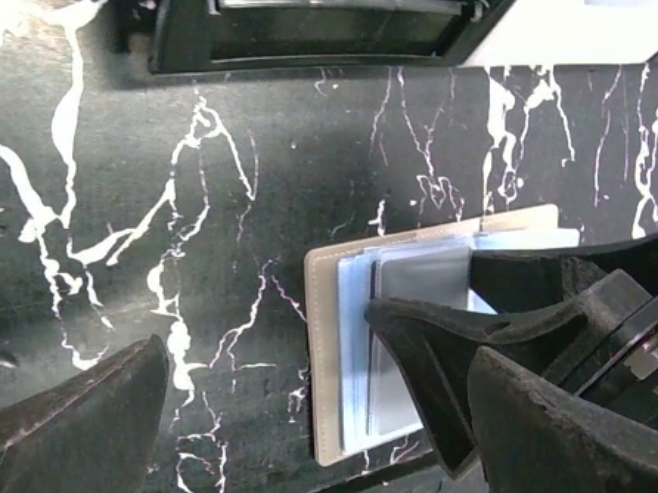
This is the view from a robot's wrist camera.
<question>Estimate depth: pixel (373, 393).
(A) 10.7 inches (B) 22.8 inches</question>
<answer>A</answer>
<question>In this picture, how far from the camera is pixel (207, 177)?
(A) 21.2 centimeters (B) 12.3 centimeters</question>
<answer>A</answer>
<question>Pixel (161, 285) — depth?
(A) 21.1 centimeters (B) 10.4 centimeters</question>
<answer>A</answer>
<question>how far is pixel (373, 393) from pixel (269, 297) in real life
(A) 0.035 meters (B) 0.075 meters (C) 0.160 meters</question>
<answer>B</answer>
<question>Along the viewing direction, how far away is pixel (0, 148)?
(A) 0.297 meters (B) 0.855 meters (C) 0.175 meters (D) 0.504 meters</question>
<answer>C</answer>
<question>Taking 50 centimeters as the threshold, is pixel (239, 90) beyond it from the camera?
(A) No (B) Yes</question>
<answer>A</answer>
